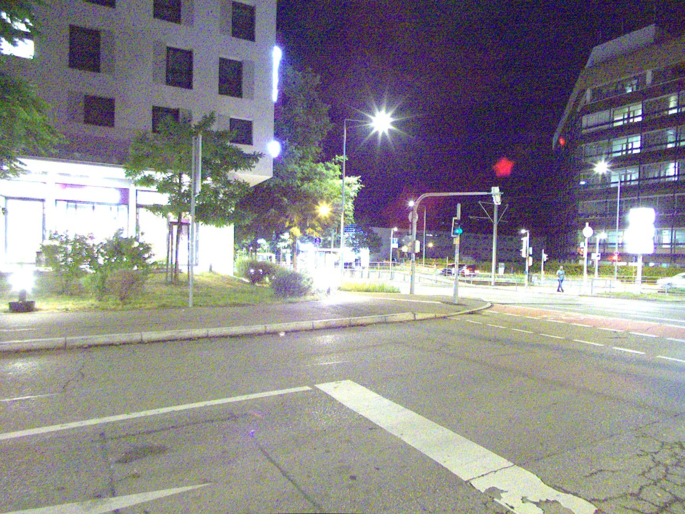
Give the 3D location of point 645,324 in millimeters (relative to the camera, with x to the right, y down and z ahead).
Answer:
(7397, 1592, 10719)

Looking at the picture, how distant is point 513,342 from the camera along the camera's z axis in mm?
7644

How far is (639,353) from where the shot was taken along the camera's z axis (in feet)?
23.6

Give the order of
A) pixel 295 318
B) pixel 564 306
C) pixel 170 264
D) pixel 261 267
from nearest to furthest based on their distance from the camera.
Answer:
pixel 295 318
pixel 564 306
pixel 170 264
pixel 261 267

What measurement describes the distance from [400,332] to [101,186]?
16294 mm

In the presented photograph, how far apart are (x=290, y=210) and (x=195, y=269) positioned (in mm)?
13604

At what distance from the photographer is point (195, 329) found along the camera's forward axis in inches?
282

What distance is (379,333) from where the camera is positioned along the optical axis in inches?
321

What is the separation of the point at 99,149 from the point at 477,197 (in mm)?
30323

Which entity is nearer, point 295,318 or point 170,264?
point 295,318

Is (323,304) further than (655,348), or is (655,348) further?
(323,304)

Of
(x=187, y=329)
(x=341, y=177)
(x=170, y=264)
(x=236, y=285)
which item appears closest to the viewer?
(x=187, y=329)

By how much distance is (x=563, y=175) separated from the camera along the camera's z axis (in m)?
68.5

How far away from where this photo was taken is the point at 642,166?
54831mm

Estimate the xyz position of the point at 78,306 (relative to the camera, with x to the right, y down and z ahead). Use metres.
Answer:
(-5.38, 0.96, 8.31)

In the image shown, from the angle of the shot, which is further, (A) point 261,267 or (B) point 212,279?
(A) point 261,267

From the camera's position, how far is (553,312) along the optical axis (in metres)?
12.6

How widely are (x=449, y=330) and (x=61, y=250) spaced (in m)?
9.65

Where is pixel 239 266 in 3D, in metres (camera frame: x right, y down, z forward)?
(-4.26, 0.37, 17.26)

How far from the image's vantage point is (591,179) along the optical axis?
5943cm

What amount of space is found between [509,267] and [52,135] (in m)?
65.0

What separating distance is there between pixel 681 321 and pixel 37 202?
2321cm

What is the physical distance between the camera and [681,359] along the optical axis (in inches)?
272
